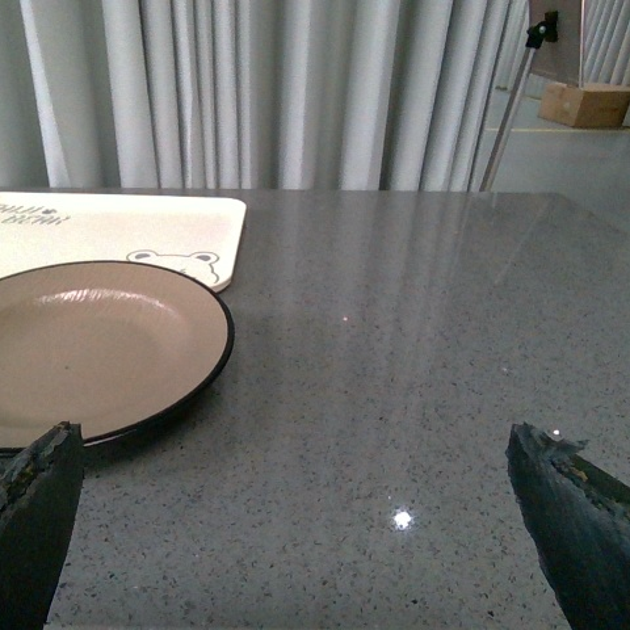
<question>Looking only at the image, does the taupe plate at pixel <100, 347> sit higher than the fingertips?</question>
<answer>Yes.</answer>
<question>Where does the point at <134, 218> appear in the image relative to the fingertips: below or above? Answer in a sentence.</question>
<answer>The point at <134, 218> appears above the fingertips in the image.</answer>
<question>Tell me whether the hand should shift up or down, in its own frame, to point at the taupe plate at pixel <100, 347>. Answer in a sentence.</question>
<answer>Shift down.</answer>
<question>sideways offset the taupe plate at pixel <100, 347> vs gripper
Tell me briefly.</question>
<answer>Close to 114 mm left.</answer>
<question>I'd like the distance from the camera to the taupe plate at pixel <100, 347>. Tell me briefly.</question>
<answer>388 mm, roughly.</answer>
